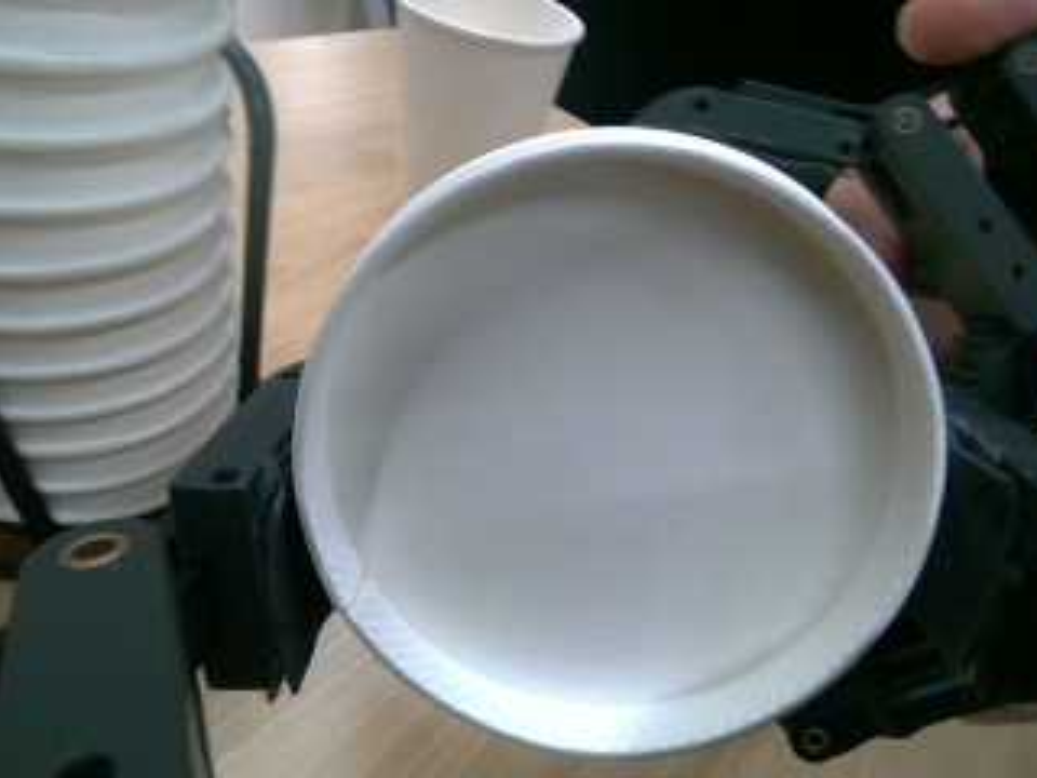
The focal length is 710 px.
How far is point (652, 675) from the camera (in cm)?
8.1
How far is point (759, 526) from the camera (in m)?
0.080
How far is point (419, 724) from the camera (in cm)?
18.9
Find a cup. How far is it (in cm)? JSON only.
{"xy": [617, 439], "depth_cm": 8.0}
